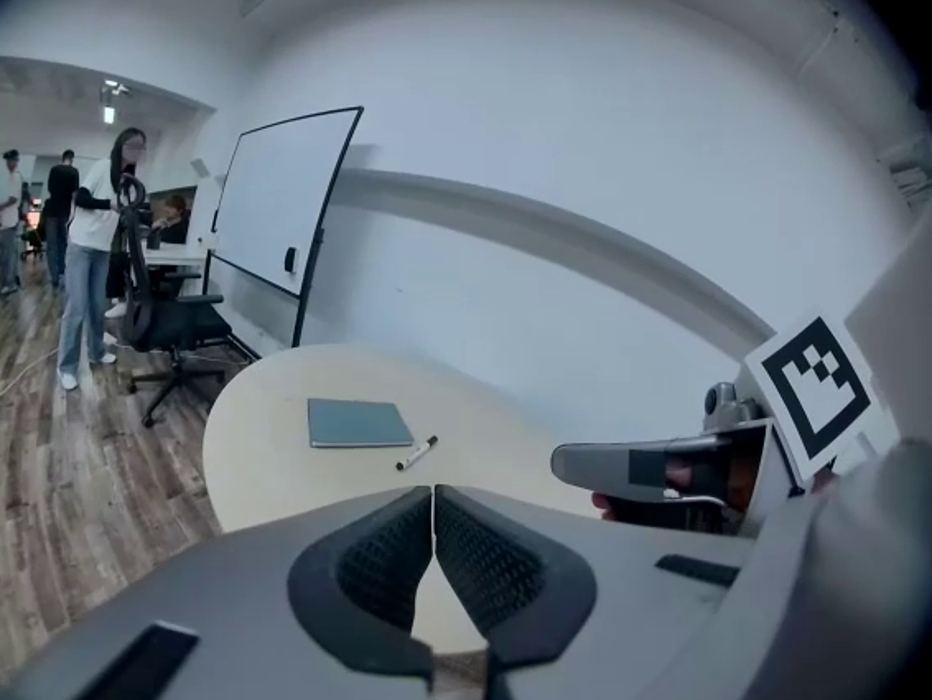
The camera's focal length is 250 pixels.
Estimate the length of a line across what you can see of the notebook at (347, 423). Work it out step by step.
Real size ≈ 22.1 cm
Opposite edges: (308, 423), (402, 423)
Size in the image = 402 - 308 = 94 px
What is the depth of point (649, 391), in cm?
87.3
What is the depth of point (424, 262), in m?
1.16
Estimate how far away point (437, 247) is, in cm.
111.8
